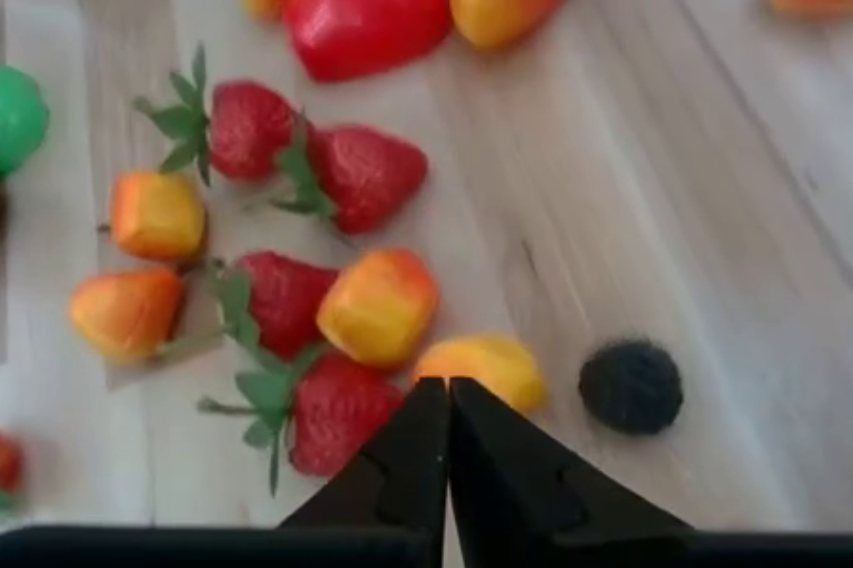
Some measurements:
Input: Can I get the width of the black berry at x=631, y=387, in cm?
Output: 2.2cm.
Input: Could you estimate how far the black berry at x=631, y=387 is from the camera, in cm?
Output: 13.4cm.
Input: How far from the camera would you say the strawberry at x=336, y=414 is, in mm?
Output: 150mm.
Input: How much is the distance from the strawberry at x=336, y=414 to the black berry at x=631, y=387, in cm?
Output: 6.8cm.
